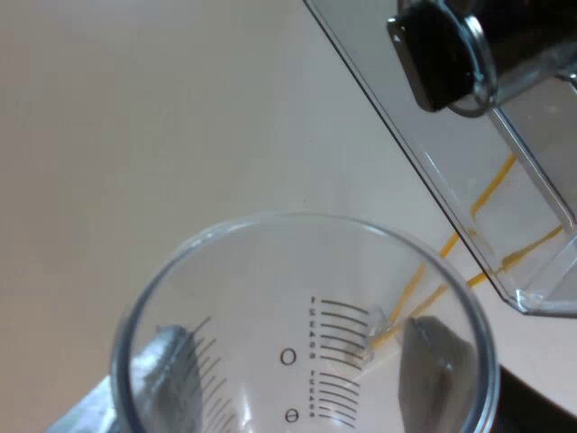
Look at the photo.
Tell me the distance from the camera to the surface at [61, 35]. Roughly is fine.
595 millimeters.
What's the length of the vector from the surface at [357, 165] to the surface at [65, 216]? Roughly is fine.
339 millimeters.
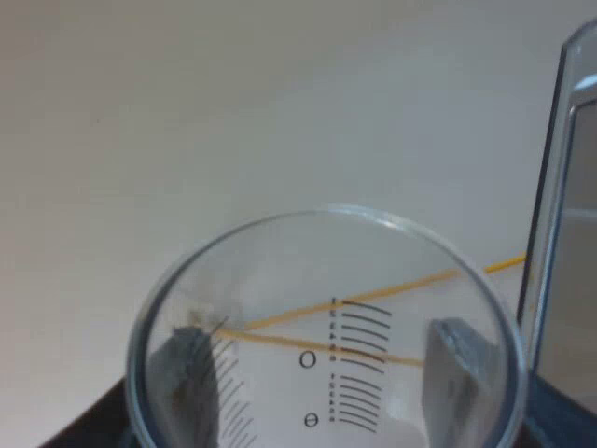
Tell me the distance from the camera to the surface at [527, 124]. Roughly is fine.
744 millimeters.
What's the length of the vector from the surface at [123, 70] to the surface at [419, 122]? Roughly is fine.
357 millimeters.
